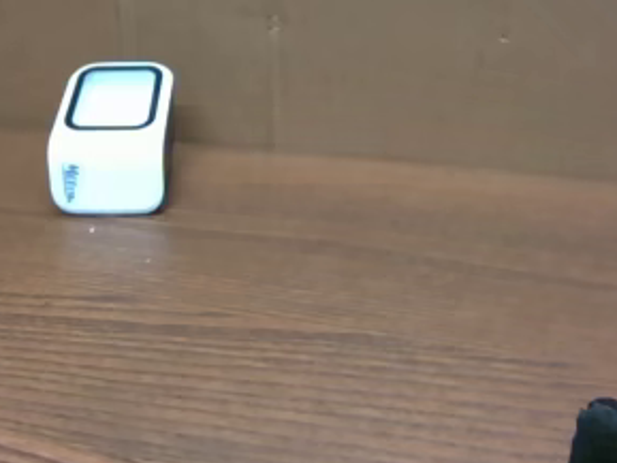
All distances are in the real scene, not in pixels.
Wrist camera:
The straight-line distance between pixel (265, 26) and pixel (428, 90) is 153 mm.
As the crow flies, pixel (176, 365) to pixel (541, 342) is 209 mm.
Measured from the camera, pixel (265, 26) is 604 mm away.
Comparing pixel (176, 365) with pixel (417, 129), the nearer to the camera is pixel (176, 365).
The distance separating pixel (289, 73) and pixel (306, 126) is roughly 53 mm.
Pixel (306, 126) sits 642 mm from the camera.
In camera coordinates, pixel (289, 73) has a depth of 620 mm.
